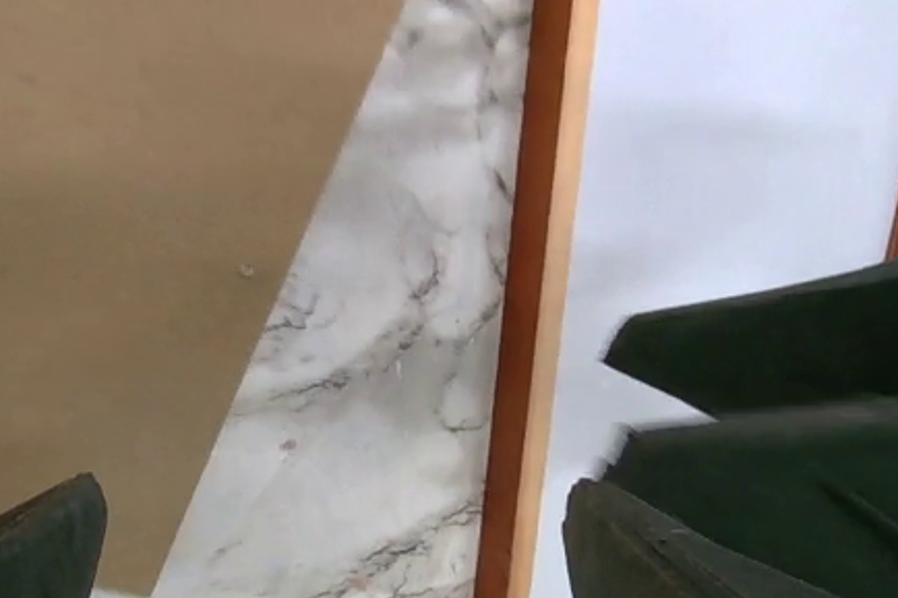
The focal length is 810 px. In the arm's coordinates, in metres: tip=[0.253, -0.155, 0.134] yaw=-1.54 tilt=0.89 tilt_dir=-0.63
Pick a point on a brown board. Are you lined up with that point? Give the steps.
Brown board: pixel (23, 131)
Going straight down, the gripper lands at: (122, 400)
Gap right in the picture ~ -0.023 m
Gap up in the picture ~ 0.074 m
Picture right, in the arm's axes = (cos(yaw), sin(yaw)) = (cos(-1.54), sin(-1.54)) = (0.031, -1.000)
Picture up, in the arm's axes = (-sin(yaw), cos(yaw)) = (1.000, 0.031)
Move = gap right * picture right + gap up * picture up = -0.023 * (0.031, -1.000) + 0.074 * (1.000, 0.031) = (0.073, 0.025) m
Goal = tip + move = (0.253, -0.155) + (0.073, 0.025) = (0.326, -0.130) m
Length of the move = sqrt(0.073**2 + 0.025**2) = 0.077 m
Lined up (within 0.02 m)? 0.077 >= 0.02, so no
